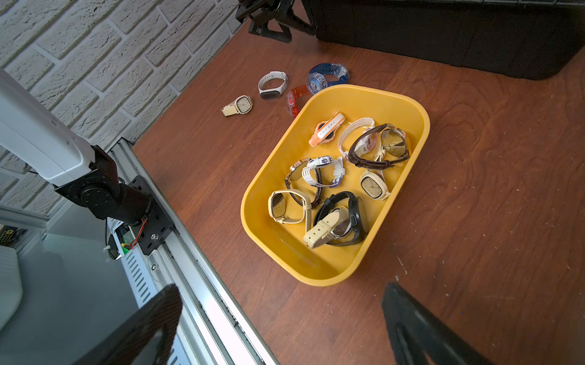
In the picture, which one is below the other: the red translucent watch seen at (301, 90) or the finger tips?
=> The finger tips appear below the red translucent watch seen at (301, 90) in the picture.
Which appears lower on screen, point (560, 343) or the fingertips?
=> Point (560, 343) is lower in the photo.
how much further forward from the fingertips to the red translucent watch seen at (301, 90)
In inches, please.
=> The forward offset of the red translucent watch seen at (301, 90) from the gripper's fingertips along the gripper's axis is 14.4 inches.
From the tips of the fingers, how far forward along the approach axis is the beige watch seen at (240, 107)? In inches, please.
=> The forward distance from the fingertips along the gripper's axis to the beige watch seen at (240, 107) is 16.1 inches.
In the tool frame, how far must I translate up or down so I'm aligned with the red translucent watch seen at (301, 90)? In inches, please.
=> The gripper's vertical error to the red translucent watch seen at (301, 90), expressed in its own frame, is 2.2 inches up.
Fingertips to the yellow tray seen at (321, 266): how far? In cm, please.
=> Straight-line range from the fingertips to the yellow tray seen at (321, 266): 18.4 centimetres.
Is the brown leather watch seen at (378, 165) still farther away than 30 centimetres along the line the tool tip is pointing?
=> no
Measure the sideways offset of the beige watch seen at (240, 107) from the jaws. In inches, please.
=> The left-right offset of the beige watch seen at (240, 107) with respect to the end effector is 3.9 inches to the left.
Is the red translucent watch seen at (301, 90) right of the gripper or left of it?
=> To center on the red translucent watch seen at (301, 90), the arm must translate right.
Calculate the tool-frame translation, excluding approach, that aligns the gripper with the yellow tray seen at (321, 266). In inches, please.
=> The sideways and vertical offset from the gripper's axis to the yellow tray seen at (321, 266) is 1.8 inches to the right and 4.9 inches down.
